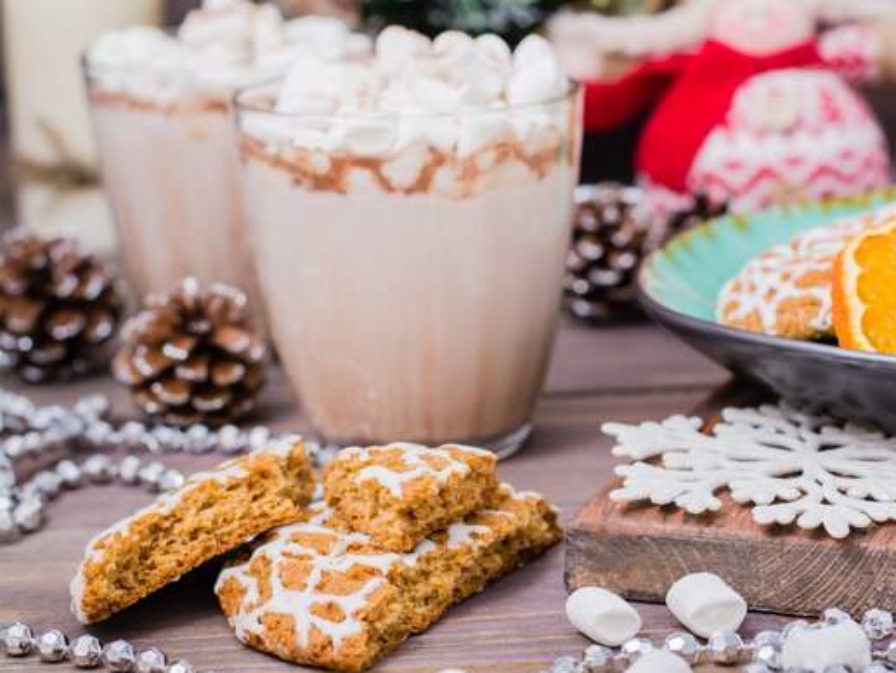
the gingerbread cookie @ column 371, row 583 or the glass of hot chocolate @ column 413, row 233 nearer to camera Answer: The gingerbread cookie.
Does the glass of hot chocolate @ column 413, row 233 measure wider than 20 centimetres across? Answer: No.
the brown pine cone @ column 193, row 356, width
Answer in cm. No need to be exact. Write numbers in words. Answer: Five centimetres.
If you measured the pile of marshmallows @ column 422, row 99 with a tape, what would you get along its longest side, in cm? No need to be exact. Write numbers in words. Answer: Nine centimetres.
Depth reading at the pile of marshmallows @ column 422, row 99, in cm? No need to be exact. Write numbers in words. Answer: Fifty-seven centimetres.
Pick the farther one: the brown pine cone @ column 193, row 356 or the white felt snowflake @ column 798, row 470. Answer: The brown pine cone.
